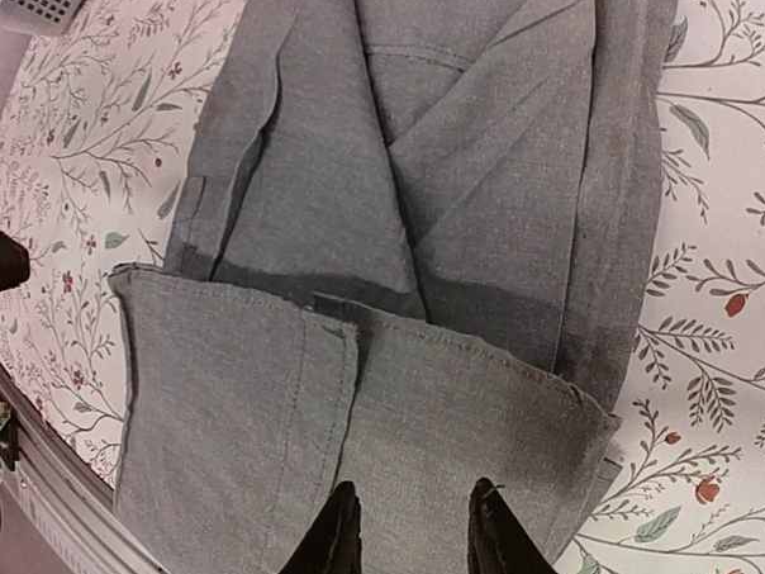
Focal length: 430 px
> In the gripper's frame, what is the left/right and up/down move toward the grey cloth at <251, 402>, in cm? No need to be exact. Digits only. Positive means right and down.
(-7, 3)
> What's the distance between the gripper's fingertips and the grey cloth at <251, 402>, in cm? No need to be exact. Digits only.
10
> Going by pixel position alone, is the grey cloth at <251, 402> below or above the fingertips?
above
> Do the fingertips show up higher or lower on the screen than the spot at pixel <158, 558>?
higher
